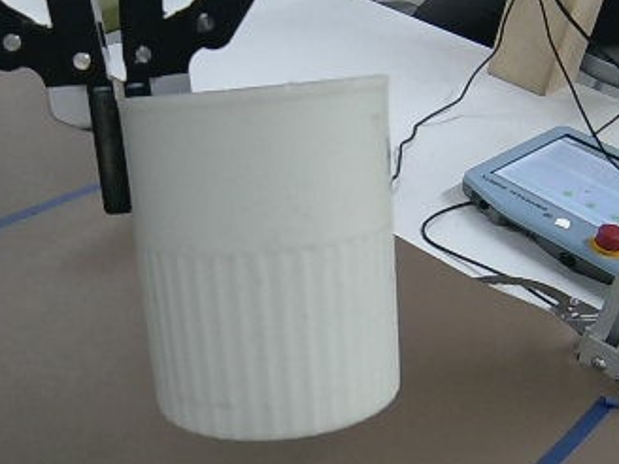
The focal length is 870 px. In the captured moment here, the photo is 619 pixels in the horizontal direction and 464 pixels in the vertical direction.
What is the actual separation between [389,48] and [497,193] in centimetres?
45.3

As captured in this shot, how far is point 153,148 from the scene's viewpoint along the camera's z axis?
0.839 ft

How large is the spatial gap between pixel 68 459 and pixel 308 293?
25.8 centimetres

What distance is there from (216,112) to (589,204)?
0.763m

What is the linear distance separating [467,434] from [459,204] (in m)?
0.465

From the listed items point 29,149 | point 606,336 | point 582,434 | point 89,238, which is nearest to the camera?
point 582,434

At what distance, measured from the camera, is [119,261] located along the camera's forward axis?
0.615 meters

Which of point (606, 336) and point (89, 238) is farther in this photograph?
point (89, 238)

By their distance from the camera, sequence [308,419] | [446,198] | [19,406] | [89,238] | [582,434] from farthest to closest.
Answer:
1. [446,198]
2. [89,238]
3. [582,434]
4. [19,406]
5. [308,419]

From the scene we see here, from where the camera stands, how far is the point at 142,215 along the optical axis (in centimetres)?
26.9

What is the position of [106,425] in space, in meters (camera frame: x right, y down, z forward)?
(-0.115, 0.110, 0.483)

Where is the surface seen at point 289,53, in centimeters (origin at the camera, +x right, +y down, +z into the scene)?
(-2.9, -25.0, 124.6)

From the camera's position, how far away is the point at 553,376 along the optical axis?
0.575 meters

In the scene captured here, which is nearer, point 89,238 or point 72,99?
point 72,99

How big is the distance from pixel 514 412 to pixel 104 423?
0.819 feet

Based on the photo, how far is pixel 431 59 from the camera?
4.264 ft

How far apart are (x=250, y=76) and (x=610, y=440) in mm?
762

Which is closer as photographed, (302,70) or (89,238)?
(89,238)

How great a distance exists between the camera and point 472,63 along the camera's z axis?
130.7cm

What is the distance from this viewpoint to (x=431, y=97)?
3.888 ft

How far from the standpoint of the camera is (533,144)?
1.037 metres

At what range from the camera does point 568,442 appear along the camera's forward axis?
52.7 centimetres

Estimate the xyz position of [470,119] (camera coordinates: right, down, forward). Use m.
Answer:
(0.205, -0.142, 1.142)
